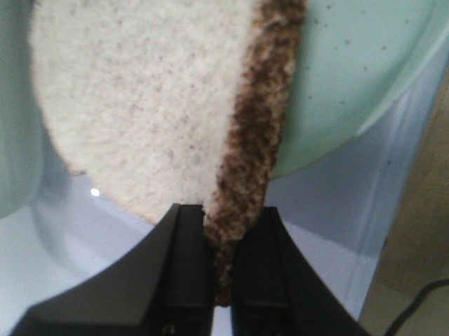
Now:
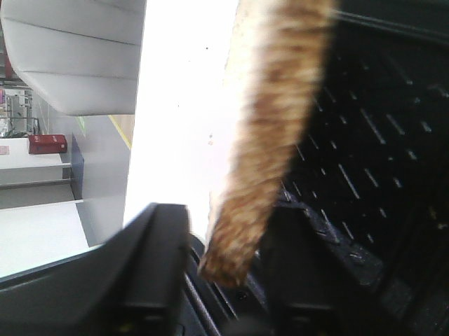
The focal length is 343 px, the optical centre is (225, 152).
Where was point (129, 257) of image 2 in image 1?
on the gripper
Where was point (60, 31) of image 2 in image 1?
out of view
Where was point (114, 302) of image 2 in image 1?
on the gripper
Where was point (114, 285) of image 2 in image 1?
on the gripper
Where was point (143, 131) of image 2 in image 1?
out of view
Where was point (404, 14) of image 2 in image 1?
out of view
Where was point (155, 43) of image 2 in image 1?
out of view
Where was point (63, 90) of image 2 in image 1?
out of view
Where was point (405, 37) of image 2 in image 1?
out of view
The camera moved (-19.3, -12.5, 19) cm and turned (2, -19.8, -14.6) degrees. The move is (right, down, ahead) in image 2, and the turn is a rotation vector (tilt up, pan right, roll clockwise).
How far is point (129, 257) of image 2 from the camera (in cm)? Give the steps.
Same point in image 1: it moves with the camera, so can't triangulate
Depth ~ 8.3 cm
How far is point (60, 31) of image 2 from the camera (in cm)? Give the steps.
Same point in image 1: out of view, so can't triangulate
Depth ~ 110.5 cm
